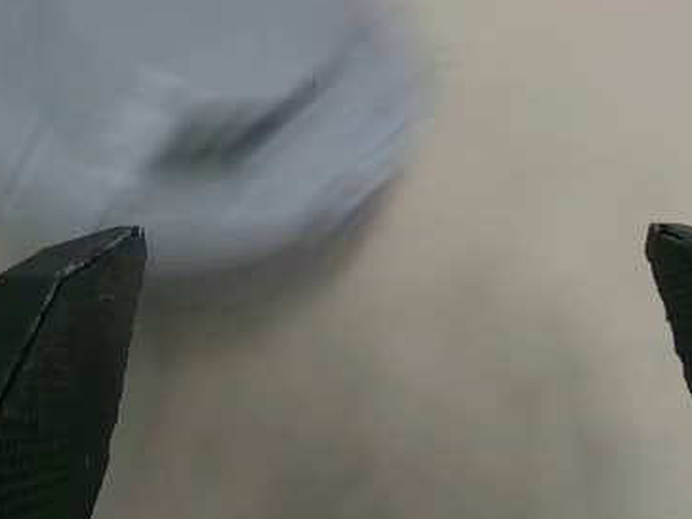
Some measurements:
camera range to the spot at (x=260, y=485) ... 4.8 inches.
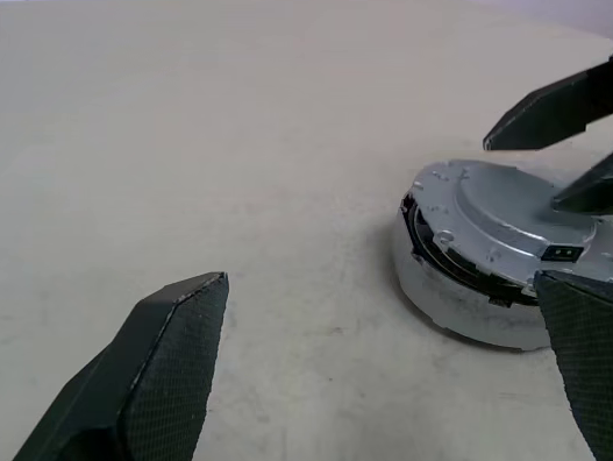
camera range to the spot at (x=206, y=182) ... 10.6 inches.
